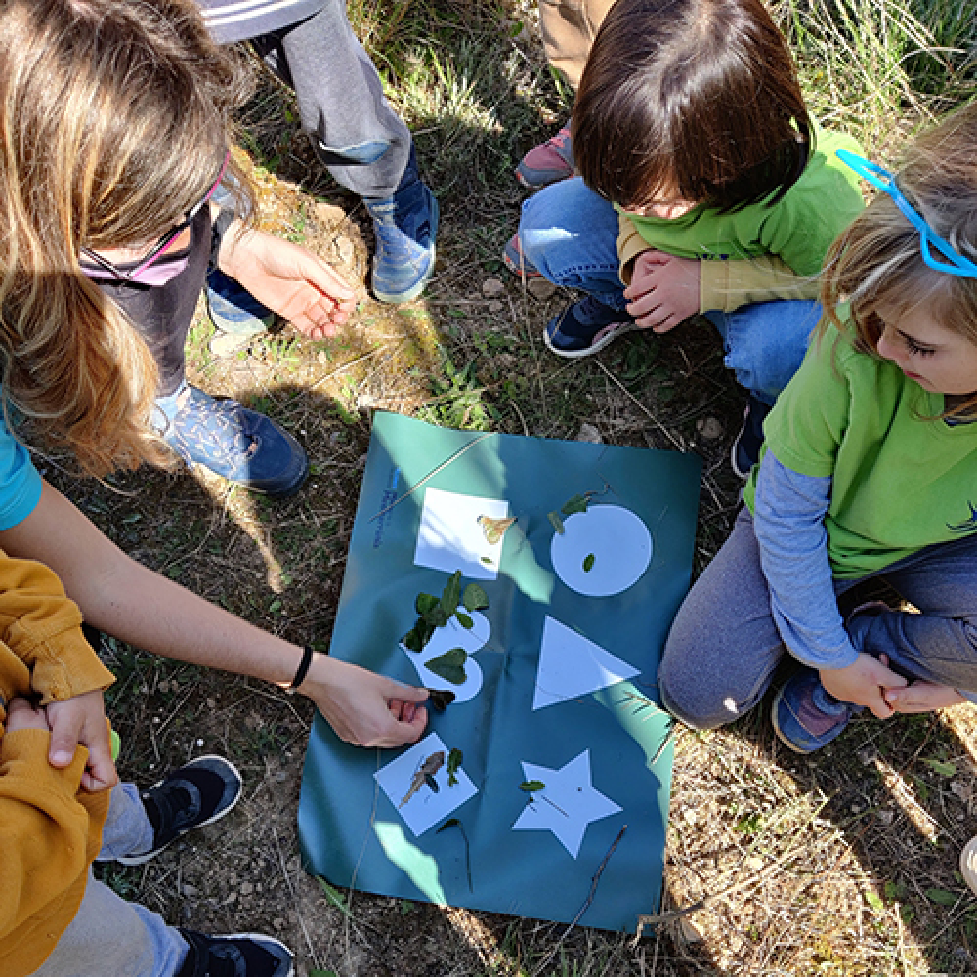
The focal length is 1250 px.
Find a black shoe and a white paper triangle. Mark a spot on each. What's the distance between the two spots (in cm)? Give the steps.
Black shoe: pixel (188, 802), depth ≈ 141.5 cm
White paper triangle: pixel (573, 667), depth ≈ 145.2 cm
Gap in the image plane ≈ 46.1 cm
Depth gap = 145.2 - 141.5 = 3.7 cm
Straight-line distance = sqrt(gap in the image plane^2 + depth gap^2) = sqrt(46.1^2 + 3.7^2) = 46.2 cm
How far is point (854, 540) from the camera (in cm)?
129.8
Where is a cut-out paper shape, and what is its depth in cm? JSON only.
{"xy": [565, 802], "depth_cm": 140.4}
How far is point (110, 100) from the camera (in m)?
1.064
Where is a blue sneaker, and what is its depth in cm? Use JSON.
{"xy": [233, 442], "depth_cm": 151.4}
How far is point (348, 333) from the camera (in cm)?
162.5
